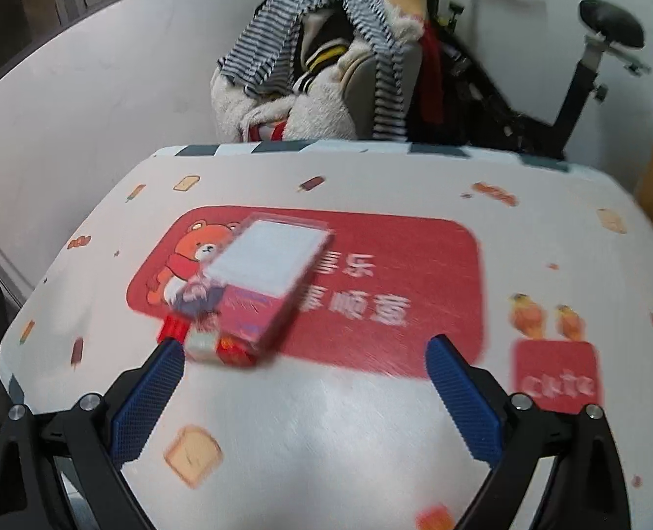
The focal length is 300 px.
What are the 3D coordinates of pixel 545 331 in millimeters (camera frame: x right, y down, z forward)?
(189, 58, 204)

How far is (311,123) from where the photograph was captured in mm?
588

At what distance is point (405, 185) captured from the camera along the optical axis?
364 mm

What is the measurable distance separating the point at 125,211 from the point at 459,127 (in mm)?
984

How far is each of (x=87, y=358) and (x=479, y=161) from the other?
568 millimetres

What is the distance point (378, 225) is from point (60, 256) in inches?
20.60

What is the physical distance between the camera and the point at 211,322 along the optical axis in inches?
9.08

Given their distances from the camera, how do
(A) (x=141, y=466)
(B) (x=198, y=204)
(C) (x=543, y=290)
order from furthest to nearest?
(B) (x=198, y=204), (C) (x=543, y=290), (A) (x=141, y=466)

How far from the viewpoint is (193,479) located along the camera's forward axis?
0.547 feet

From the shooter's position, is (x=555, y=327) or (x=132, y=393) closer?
(x=132, y=393)

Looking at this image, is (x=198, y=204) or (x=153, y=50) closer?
(x=198, y=204)

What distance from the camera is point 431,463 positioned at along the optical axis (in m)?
0.161

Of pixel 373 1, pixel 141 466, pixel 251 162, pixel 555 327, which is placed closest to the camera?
pixel 141 466

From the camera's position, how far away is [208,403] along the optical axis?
0.691ft

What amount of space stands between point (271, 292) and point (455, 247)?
18.3 centimetres

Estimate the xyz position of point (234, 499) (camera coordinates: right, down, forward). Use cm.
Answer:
(-6.1, 16.6, 15.7)

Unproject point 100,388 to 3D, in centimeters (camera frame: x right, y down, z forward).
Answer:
(-22.4, 12.8, 22.1)

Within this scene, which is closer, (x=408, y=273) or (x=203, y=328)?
(x=203, y=328)

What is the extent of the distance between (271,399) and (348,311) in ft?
0.319

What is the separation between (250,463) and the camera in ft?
0.578

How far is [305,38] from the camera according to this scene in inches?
23.06

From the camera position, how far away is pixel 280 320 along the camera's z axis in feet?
0.768

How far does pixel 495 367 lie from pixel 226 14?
3.860ft
